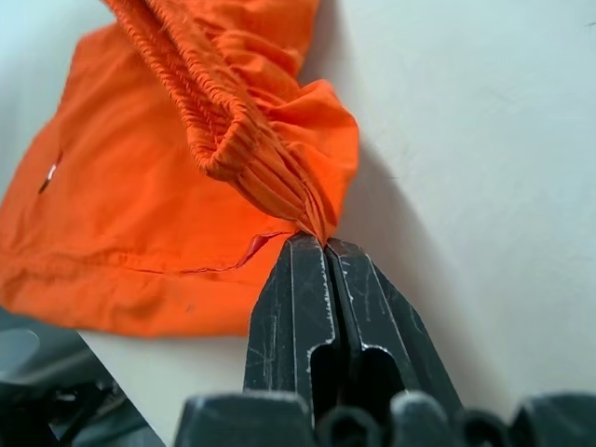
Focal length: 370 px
How far away does the spot at pixel (14, 278) sit from the point where this was shot? Answer in millimeters.
Approximately 220 millimeters.
How far away does the spot at pixel (178, 35) sit from the point where this was shot? Answer in millimeters.
Approximately 127 millimeters.
How far away does the spot at pixel (222, 27) sit from the point where this was shot? Answer in millimeters.
Approximately 157 millimeters.
How far away does the spot at pixel (80, 50) sit from the point where this was shot? Answer in millimeters.
Approximately 281 millimeters.
How far away does the spot at pixel (135, 104) sit from the point where this was shot? Answer in millimeters.
Approximately 236 millimeters.
